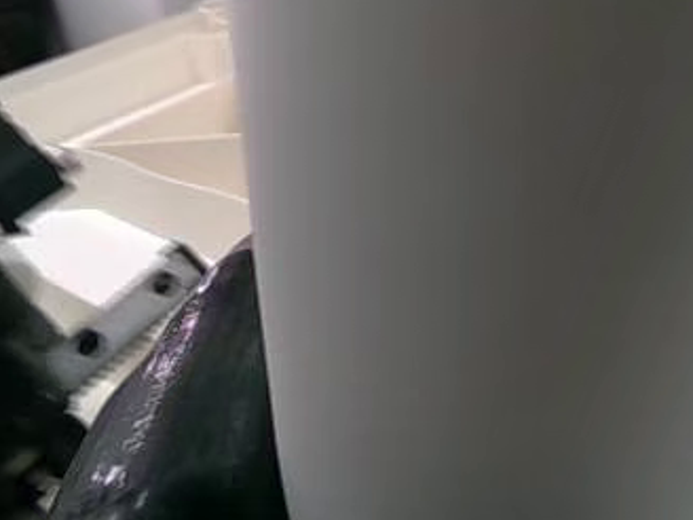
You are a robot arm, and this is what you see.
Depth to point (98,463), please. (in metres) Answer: 0.061 metres
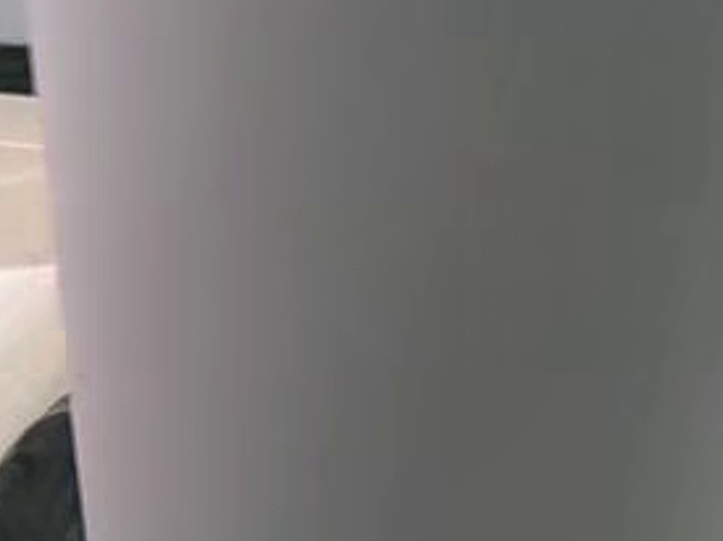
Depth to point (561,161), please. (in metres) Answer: 0.044 metres
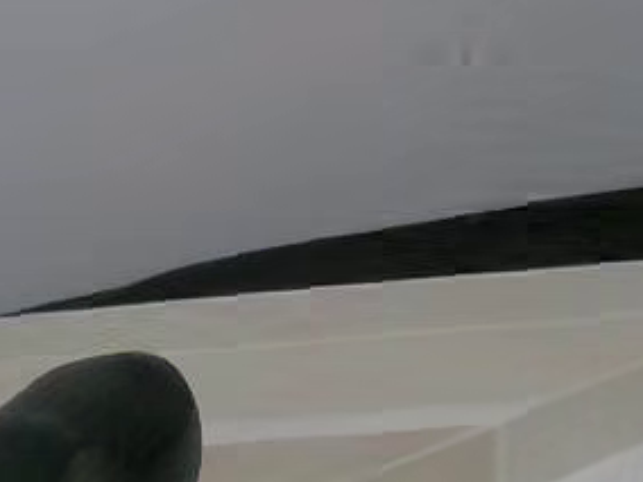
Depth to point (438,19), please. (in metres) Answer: 0.506 metres
